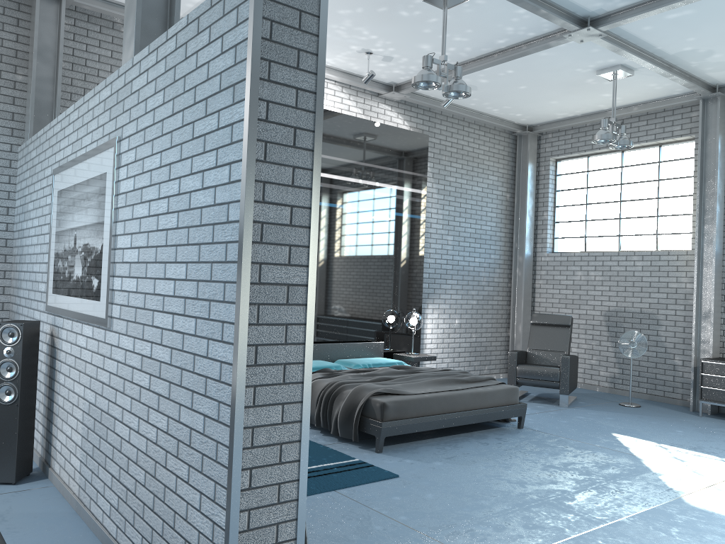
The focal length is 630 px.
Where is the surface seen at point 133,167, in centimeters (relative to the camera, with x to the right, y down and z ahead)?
(-114, -52, 314)

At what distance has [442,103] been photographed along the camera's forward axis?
7.93 m

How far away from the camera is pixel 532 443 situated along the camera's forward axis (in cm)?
574

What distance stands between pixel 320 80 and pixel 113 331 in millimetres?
1785

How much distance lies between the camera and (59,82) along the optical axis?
223 inches

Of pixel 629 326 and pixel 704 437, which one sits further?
pixel 629 326

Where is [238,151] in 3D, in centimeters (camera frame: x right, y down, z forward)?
(-44, -43, 223)

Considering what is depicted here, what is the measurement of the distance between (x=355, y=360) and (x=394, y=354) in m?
0.93

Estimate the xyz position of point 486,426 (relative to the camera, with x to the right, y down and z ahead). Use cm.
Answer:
(126, 157, 637)

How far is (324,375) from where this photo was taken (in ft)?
20.8

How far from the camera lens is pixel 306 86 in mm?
2324

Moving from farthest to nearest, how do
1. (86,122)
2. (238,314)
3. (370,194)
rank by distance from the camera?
1. (370,194)
2. (86,122)
3. (238,314)

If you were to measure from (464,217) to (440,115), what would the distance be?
153 centimetres

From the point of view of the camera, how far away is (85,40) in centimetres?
608

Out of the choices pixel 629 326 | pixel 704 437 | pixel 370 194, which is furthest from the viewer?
pixel 629 326

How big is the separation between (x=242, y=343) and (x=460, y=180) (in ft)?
24.9

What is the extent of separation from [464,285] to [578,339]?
187 centimetres

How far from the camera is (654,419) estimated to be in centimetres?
711

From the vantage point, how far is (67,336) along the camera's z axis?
4014mm

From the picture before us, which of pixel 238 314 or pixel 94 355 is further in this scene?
pixel 94 355

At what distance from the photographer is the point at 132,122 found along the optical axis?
3.18 meters

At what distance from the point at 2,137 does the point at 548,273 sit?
24.6 feet

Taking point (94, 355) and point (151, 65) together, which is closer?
point (151, 65)
